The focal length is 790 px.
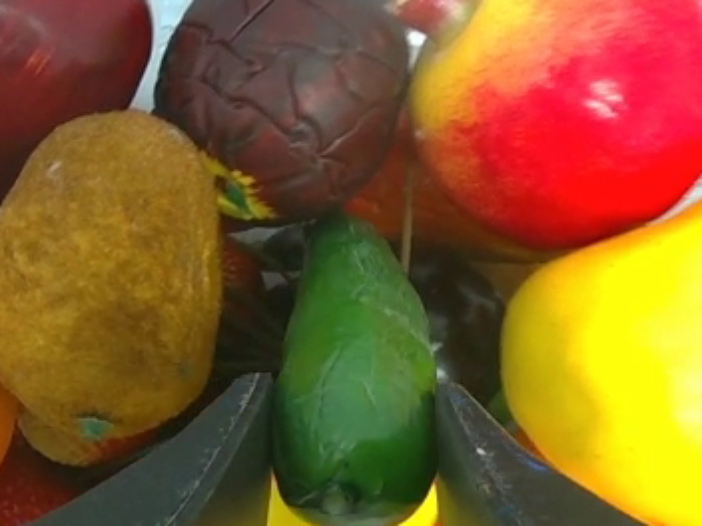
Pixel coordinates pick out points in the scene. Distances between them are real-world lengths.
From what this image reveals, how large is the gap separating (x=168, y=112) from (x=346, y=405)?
3.50 inches

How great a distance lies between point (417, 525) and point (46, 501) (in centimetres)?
9.2

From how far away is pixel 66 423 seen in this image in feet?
0.50

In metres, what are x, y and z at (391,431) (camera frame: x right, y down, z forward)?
(0.007, 0.028, 0.129)

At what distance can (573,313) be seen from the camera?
0.16 m

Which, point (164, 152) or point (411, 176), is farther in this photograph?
point (411, 176)

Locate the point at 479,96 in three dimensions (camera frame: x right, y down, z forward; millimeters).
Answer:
(27, -35, 168)

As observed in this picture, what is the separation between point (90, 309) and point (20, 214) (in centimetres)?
2.4

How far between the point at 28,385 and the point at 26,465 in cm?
5.7

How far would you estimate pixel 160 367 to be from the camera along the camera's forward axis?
0.15m

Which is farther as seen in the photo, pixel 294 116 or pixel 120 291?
pixel 294 116

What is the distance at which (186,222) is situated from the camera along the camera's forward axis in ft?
0.52

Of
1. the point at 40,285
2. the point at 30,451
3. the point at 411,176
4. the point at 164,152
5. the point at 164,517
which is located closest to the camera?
the point at 164,517

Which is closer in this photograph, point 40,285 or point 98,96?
point 40,285

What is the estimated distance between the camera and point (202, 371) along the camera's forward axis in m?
0.16

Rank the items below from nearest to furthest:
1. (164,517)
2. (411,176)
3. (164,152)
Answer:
1. (164,517)
2. (164,152)
3. (411,176)

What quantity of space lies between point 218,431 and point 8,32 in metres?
0.10

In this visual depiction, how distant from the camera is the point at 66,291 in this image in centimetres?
14.2

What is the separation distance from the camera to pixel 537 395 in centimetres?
16.6

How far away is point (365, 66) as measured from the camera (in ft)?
0.60

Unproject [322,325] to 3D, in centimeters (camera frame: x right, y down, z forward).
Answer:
(-0.6, 1.2, 15.1)

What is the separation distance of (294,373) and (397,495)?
29 mm

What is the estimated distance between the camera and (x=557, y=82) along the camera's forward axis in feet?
0.53
